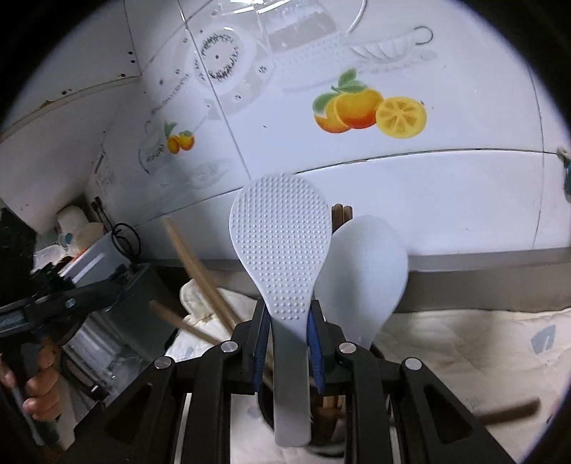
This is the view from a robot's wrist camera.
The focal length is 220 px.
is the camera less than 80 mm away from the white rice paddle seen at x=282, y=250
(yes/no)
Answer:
No
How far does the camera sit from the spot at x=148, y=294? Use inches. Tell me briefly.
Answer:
The spot at x=148, y=294 appears at a camera distance of 14.0 in.
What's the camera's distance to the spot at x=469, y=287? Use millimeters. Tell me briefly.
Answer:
The camera is separated from the spot at x=469, y=287 by 166 mm.
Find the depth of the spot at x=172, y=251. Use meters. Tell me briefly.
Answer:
Seen from the camera, the spot at x=172, y=251 lies at a depth of 0.450 m.
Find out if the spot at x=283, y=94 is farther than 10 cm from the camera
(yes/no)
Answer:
Yes
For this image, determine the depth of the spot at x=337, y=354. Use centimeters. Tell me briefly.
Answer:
From the lens, the spot at x=337, y=354 is about 7.4 cm away.
